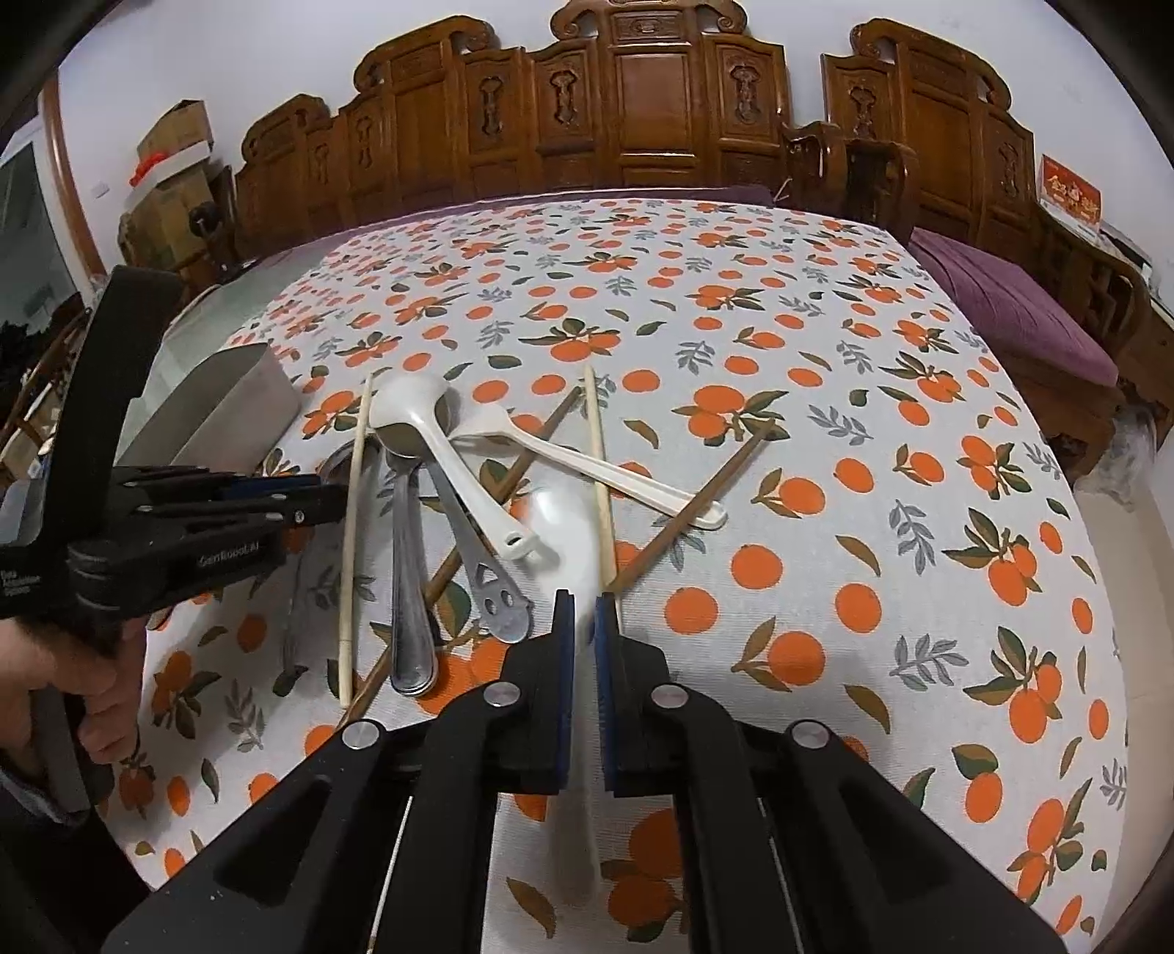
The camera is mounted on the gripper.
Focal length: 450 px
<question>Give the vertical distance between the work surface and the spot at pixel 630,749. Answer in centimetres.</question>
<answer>Its height is 7.2 cm.</answer>
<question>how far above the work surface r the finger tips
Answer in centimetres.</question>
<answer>The tips are 3.1 cm up.</answer>
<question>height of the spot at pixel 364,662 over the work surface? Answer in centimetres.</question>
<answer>Its height is 0.0 cm.</answer>
